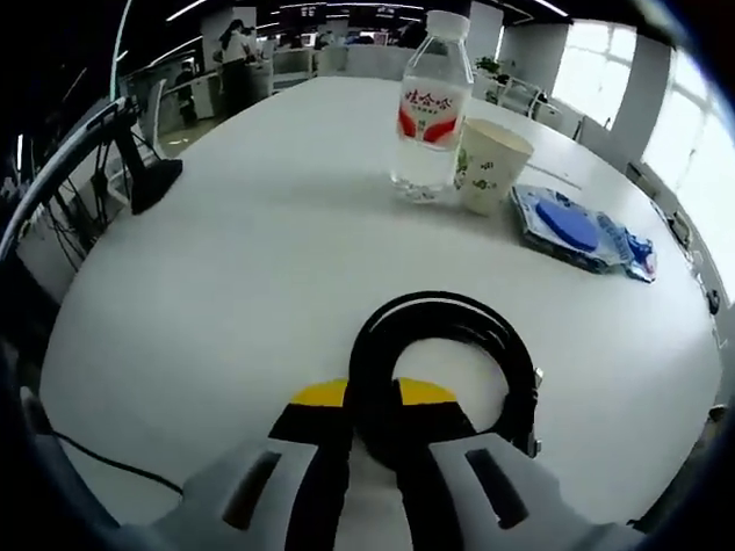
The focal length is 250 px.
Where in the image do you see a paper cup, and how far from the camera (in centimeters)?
[488,165], 17.1 centimeters

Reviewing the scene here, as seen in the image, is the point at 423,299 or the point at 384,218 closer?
the point at 423,299

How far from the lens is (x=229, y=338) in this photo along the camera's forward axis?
0.133m

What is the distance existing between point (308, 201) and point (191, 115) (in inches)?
171.92

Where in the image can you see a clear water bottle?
(430, 114)

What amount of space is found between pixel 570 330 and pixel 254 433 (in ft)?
0.780

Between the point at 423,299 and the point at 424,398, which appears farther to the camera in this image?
the point at 423,299

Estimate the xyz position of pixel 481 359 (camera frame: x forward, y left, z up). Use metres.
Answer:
(0.134, -0.070, -0.052)

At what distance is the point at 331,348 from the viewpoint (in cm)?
13.6

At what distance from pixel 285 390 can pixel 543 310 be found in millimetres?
195

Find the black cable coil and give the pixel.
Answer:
[440,374]

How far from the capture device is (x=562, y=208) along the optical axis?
0.776 feet

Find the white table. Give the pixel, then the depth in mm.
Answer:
(227, 263), 165 mm

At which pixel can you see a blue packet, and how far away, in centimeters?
(569, 229), 20.7 centimeters

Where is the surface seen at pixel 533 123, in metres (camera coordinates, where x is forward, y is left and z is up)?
(0.604, -0.595, 0.549)

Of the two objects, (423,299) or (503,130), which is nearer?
(423,299)

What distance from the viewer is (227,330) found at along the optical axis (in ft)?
0.445

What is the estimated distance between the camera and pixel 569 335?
14.6cm

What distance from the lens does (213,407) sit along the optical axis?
0.106 m

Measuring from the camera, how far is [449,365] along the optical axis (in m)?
0.131

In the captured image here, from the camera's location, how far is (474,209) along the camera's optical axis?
21.2 cm

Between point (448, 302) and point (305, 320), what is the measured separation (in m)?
0.089
